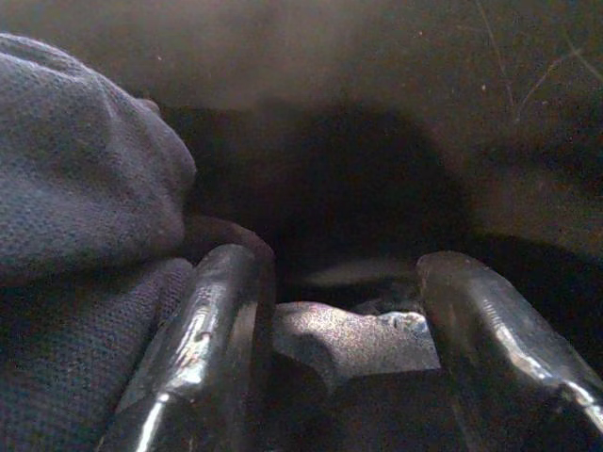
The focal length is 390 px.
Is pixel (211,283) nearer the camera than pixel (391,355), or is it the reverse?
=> pixel (211,283)
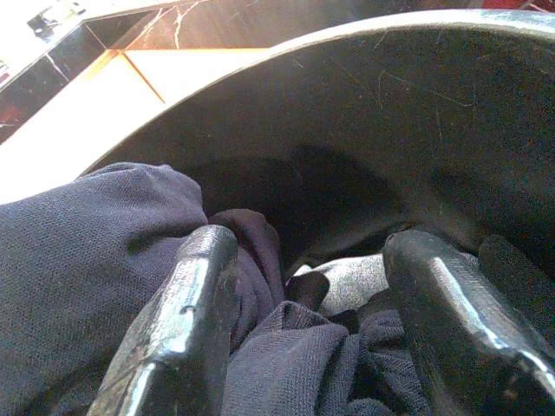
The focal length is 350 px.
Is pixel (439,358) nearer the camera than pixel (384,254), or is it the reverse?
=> pixel (439,358)
